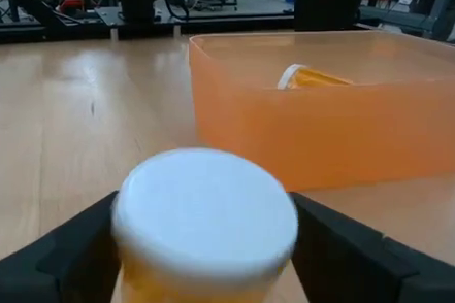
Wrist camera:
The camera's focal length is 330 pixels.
To keep a napkin apart from the orange bin at (397, 126), which side of the photo, right or left, should it be placed on?
A) right B) left
B
To move the orange bin at (397, 126) off the picture by the shortest route, should it be slid left or right?
A) right B) left
A
